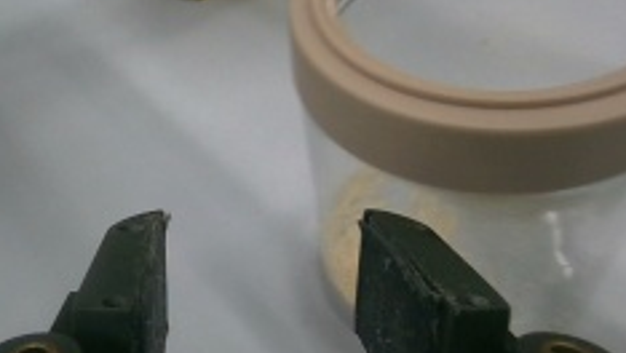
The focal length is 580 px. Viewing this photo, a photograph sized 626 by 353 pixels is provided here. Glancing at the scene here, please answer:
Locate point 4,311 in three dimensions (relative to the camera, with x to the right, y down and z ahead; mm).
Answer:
(-109, 47, 189)

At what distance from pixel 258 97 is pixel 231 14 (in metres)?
0.062

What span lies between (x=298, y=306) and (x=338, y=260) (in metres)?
0.020

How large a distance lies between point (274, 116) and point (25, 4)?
0.597ft

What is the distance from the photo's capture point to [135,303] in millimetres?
72

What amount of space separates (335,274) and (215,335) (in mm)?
42

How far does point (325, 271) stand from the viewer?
0.604ft

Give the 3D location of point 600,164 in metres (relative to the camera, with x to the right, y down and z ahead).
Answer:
(0.045, -0.002, 0.101)

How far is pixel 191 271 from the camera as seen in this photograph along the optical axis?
0.632ft

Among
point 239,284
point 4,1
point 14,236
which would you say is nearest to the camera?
point 239,284

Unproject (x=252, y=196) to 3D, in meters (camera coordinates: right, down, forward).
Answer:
(-0.022, 0.007, 0.210)

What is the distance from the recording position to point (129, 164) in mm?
228

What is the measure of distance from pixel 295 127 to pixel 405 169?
127 millimetres

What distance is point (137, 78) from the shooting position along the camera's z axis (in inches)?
10.28

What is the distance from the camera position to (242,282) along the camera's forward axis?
0.188 m

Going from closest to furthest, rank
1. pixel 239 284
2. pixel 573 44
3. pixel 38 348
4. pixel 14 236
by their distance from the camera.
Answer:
1. pixel 38 348
2. pixel 239 284
3. pixel 14 236
4. pixel 573 44

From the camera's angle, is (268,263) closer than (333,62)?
No

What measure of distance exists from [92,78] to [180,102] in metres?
0.052

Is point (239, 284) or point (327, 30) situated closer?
point (327, 30)

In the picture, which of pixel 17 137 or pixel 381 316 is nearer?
pixel 381 316

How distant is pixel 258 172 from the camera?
0.714 feet

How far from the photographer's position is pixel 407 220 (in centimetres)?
10.6

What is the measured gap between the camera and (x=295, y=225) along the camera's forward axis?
7.89 inches
